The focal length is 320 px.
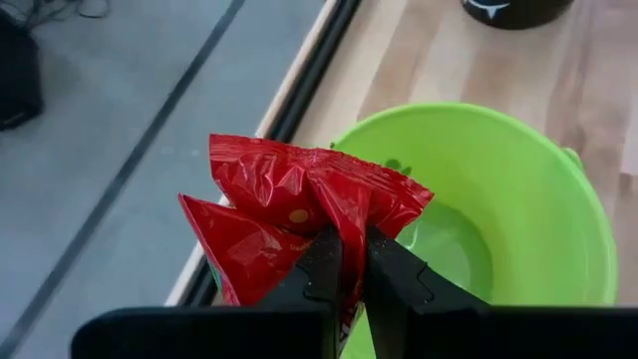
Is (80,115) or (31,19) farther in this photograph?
(31,19)

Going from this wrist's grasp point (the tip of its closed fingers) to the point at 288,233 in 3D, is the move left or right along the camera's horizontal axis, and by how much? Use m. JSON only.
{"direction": "left", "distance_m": 0.021}

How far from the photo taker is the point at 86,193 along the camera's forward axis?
1423mm

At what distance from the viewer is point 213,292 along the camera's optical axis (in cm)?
27.8

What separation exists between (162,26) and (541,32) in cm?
194.0

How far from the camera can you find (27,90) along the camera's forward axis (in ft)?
5.379

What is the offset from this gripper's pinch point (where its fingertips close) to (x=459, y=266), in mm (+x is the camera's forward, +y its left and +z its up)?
(140, -97, -46)

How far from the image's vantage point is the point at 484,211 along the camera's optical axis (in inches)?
9.18

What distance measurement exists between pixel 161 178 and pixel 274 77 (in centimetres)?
65.8

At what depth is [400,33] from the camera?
348 mm

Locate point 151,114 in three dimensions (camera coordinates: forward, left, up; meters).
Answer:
(1.523, 0.811, 0.325)

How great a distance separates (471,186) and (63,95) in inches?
84.13

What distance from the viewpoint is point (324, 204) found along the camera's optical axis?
9.8 cm

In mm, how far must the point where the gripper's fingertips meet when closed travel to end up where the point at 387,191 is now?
20

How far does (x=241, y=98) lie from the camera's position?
56.80 inches

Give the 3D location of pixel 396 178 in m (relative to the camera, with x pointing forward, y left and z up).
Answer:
(0.107, -0.025, 0.002)

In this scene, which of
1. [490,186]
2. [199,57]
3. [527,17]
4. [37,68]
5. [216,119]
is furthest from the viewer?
[37,68]

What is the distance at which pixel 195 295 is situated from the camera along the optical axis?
0.271 metres

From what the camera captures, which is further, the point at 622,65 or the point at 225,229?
the point at 622,65

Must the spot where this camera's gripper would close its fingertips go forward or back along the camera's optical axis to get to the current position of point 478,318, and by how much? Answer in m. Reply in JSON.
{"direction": "back", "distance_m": 0.073}

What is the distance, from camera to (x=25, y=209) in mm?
1460

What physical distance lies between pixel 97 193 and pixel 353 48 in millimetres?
1486

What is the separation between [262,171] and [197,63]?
5.577ft

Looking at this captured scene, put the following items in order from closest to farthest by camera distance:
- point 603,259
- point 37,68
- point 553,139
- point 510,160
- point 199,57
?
1. point 603,259
2. point 510,160
3. point 553,139
4. point 199,57
5. point 37,68

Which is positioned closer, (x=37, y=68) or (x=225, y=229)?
(x=225, y=229)

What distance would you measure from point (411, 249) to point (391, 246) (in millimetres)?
187

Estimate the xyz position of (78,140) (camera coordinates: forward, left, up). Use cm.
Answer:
(155.5, 118.6, 20.7)
